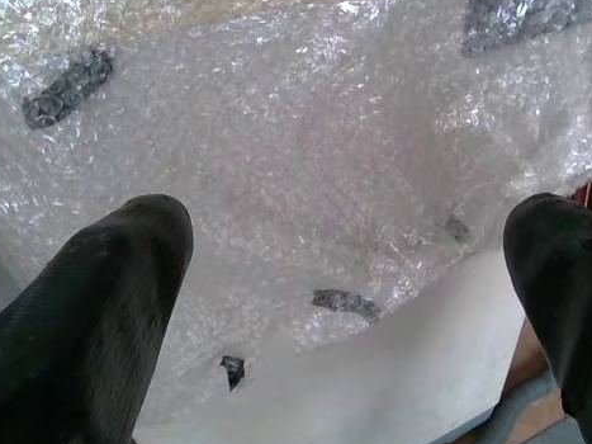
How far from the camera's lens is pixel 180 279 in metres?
0.104

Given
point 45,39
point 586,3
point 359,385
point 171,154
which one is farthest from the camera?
point 359,385

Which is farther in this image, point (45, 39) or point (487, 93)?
point (487, 93)

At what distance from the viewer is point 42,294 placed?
6.7 cm

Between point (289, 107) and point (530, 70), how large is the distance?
197mm

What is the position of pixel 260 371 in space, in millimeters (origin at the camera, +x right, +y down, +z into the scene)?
(-30, 123, 434)

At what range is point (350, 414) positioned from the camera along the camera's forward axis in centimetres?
67.5

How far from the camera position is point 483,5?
0.330 m

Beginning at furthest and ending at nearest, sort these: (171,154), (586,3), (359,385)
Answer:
(359,385), (586,3), (171,154)

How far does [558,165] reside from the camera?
429 mm

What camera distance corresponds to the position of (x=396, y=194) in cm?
38.5

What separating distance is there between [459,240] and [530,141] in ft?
0.329

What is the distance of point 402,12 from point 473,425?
790 millimetres

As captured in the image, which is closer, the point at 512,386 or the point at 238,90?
the point at 238,90

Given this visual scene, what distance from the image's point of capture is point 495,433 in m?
0.882

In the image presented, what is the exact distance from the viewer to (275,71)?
0.305 m

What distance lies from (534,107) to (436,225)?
0.122 m

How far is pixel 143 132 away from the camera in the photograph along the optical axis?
0.302 m

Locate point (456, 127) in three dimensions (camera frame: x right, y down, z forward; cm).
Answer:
(12.1, -7.1, 37.6)

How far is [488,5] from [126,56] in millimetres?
237

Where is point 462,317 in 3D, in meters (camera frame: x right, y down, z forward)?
(0.197, 0.113, 0.604)

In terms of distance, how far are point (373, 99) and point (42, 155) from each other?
0.674 feet

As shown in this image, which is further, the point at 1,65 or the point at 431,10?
the point at 431,10
